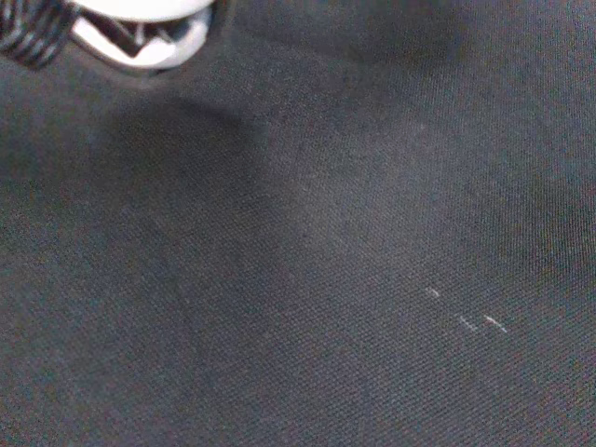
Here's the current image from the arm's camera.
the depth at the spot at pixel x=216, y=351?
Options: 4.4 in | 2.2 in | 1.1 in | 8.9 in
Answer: 4.4 in
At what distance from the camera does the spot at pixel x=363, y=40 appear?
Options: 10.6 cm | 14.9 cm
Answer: 14.9 cm
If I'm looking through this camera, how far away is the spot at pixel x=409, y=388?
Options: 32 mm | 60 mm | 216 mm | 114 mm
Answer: 114 mm
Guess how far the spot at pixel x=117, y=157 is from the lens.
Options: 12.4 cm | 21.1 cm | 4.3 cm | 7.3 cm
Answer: 12.4 cm
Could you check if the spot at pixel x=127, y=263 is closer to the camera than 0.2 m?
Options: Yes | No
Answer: Yes
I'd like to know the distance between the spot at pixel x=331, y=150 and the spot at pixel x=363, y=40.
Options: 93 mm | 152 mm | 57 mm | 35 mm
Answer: 35 mm
